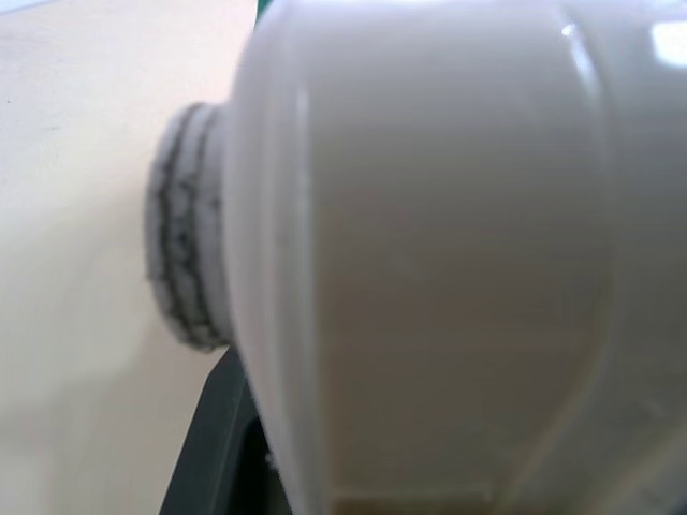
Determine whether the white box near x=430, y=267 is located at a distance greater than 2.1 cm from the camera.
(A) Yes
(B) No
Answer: (A)
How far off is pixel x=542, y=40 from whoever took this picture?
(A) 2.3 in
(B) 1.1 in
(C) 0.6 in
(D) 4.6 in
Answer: (A)
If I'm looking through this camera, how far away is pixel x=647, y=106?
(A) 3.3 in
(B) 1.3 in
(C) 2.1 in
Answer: (C)
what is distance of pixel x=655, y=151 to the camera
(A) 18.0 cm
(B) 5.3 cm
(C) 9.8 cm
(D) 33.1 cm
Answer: (B)
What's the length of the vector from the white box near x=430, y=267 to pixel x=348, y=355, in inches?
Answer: 0.6 in.
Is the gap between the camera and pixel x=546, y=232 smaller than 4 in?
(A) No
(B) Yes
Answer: (B)
